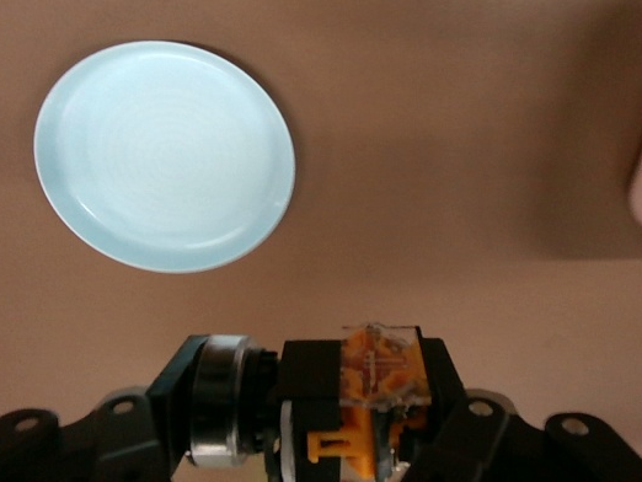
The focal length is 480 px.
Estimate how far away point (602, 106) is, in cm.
40.7
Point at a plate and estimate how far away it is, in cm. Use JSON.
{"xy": [164, 150], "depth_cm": 36.2}
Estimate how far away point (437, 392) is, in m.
0.12
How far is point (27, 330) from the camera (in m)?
0.42
